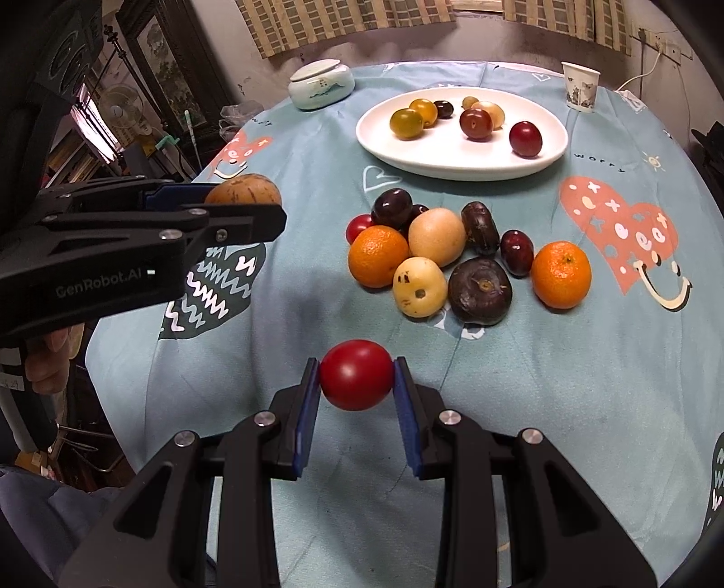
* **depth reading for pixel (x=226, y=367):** 20.7 cm.
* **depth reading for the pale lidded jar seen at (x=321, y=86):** 41.0 cm.
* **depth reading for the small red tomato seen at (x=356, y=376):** 10.6 cm.
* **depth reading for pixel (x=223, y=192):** 11.2 cm.
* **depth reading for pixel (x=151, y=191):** 10.7 cm.
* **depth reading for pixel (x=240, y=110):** 91.0 cm.
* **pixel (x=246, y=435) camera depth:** 6.7 cm.
